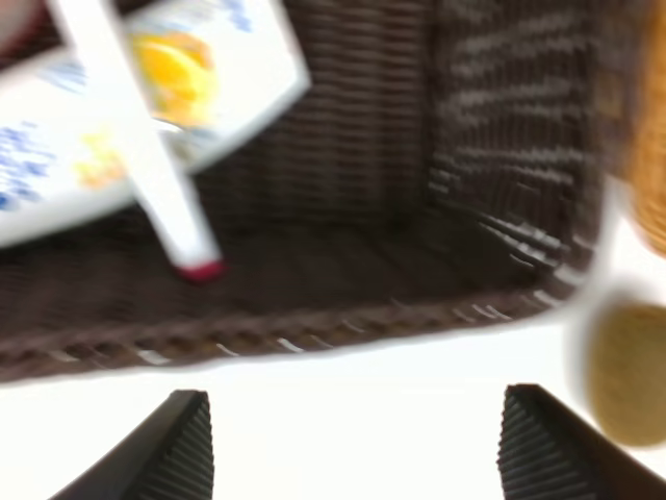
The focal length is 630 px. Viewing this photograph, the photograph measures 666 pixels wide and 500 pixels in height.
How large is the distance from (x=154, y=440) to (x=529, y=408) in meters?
0.06

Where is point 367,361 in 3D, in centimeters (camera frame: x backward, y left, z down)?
(-28.6, -1.4, 5.0)

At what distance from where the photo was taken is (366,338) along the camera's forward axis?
0.596ft

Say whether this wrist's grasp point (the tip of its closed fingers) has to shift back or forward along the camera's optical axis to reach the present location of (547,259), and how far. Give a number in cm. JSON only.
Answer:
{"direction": "forward", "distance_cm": 8.1}

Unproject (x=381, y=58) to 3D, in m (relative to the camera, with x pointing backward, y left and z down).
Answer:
(-0.256, -0.018, -0.078)

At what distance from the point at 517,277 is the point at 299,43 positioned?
0.405 ft

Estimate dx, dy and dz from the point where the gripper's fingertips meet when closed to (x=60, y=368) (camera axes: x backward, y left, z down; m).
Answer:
(-0.039, 0.074, -0.001)

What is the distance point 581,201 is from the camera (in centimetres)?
20.1

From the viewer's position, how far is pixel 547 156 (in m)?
0.21

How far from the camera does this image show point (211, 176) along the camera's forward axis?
248 millimetres

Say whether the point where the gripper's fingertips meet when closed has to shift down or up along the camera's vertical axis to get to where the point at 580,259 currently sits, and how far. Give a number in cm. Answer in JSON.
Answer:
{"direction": "up", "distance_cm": 2.8}

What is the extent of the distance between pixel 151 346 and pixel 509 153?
0.14 metres

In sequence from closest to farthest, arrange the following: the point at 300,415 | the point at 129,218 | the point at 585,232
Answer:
the point at 585,232 < the point at 129,218 < the point at 300,415

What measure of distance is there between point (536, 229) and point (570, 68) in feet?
0.17

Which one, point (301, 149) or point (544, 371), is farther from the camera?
point (544, 371)

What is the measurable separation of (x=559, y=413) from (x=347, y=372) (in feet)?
0.61

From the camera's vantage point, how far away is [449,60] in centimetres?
25.8

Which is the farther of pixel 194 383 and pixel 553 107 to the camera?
pixel 194 383

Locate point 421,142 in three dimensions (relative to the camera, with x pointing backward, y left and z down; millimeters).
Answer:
(-267, -36, -46)

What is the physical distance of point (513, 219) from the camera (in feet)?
0.75

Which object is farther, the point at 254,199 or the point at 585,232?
the point at 254,199

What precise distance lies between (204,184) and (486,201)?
0.361 feet

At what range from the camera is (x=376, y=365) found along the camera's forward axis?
28.8 centimetres

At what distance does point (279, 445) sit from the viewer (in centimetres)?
28.4

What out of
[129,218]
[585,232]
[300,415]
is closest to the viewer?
[585,232]

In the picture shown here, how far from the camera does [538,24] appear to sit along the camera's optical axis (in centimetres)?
21.6

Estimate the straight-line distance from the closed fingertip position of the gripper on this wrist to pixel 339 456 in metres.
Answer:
0.18
